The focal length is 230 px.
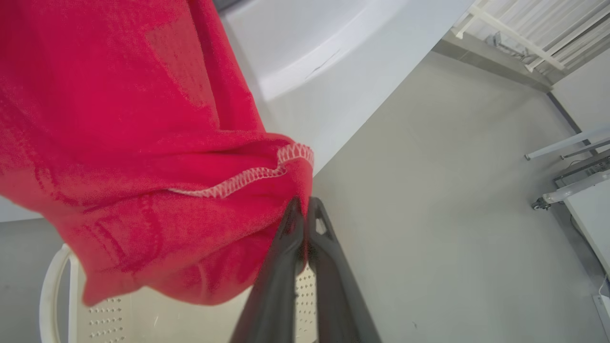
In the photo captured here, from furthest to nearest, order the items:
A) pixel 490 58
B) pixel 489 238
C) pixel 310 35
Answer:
pixel 490 58
pixel 489 238
pixel 310 35

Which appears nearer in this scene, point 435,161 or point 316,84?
point 316,84

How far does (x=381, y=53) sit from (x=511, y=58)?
85.12 inches

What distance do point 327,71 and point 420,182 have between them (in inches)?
25.69

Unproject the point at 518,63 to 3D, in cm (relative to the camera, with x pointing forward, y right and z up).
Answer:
(166.5, 161.1, 92.2)

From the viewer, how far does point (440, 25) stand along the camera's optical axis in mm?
202

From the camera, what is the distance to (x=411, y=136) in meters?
0.861

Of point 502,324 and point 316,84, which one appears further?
point 502,324

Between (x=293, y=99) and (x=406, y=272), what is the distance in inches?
20.47

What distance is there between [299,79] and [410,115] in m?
0.847

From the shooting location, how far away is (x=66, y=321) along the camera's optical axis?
0.692ft

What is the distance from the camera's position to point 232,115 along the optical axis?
0.159m

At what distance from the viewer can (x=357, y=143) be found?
0.715 metres

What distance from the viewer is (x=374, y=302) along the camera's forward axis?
0.499 m

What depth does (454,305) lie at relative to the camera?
58.1 centimetres

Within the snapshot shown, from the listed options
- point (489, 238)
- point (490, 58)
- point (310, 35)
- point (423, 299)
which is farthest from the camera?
point (490, 58)

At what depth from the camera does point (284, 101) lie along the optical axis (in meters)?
0.234

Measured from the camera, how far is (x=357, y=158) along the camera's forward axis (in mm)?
681

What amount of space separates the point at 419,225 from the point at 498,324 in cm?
34.2

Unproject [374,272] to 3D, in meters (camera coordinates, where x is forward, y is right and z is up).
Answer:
(0.532, 0.157, -0.205)

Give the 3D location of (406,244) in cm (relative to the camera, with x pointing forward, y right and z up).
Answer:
(60.8, 26.5, -16.1)

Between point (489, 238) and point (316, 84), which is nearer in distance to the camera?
point (316, 84)

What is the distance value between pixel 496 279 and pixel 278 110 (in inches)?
33.40
